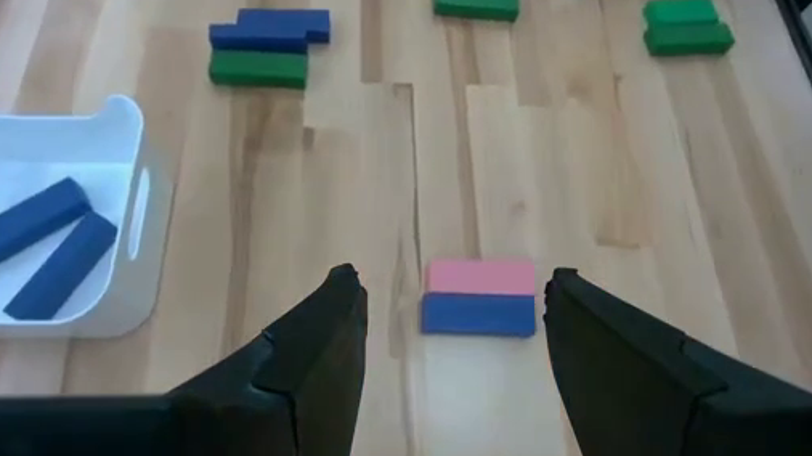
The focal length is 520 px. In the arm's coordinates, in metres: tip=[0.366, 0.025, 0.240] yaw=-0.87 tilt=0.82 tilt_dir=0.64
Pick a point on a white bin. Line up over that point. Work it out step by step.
White bin: at (130, 267)
Spot straight below the gripper: (402, 403)
Offset right in the image ≈ -0.160 m
Offset up in the image ≈ 0.065 m
Image right, in the arm's axes = (cos(yaw), sin(yaw)) = (cos(-0.87), sin(-0.87)) = (0.645, -0.764)
Image up, in the arm's axes = (-sin(yaw), cos(yaw)) = (0.764, 0.645)
Move = offset right × image right + offset up × image up = -0.160 × (0.645, -0.764) + 0.065 × (0.764, 0.645) = (-0.054, 0.164) m
New position = tip + move = (0.366, 0.025) + (-0.054, 0.164) = (0.312, 0.189) m
Distance to move = √((-0.054)² + 0.164²) = 0.173 m
Already lined up (within 0.02 m)? 0.173 ≥ 0.02, so no
